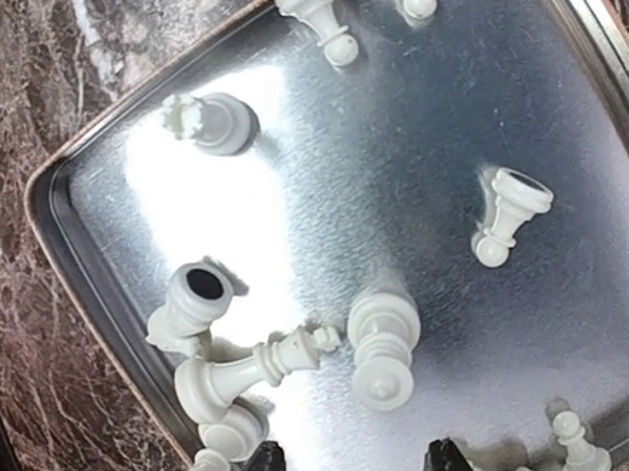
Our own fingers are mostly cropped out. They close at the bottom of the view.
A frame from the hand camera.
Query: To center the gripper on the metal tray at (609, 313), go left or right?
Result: Right, no doubt.
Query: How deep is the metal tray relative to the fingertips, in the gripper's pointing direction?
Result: Still 4.0 cm.
